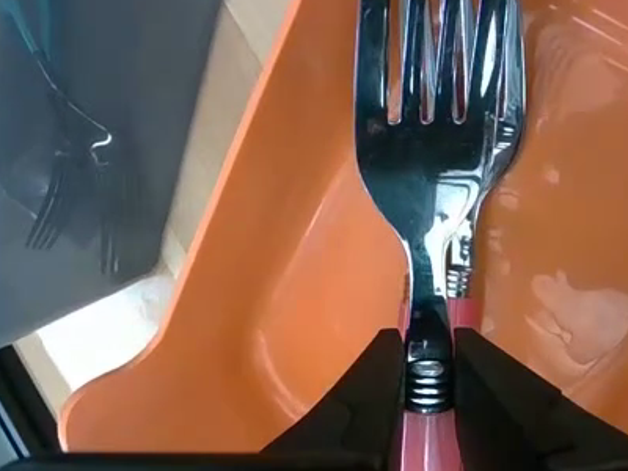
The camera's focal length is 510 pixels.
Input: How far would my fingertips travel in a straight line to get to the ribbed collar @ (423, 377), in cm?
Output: 1.3
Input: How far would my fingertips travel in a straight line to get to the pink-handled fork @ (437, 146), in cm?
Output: 4.3
